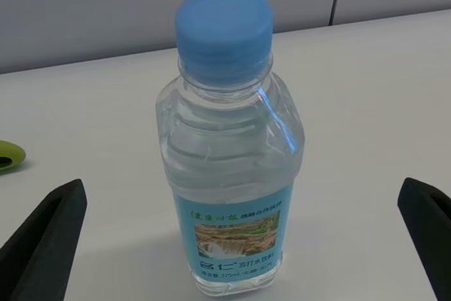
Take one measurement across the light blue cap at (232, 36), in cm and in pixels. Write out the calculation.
True size ~ 3.0 cm
Edge pixels: (176, 36), (271, 36)
Size in pixels = 271 - 176 = 95 px
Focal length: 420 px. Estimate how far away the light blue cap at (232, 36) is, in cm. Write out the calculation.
Distance = focal length * true size / size in pixels = 420 * 3.0 / 95 = 13.3 cm
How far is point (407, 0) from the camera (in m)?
0.417
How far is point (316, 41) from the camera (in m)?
0.407
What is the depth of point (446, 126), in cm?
33.8
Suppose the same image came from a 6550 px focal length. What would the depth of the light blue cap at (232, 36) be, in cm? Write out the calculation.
Distance = focal length * true size / size in pixels = 6550 * 3.0 / 95 = 206.8 cm
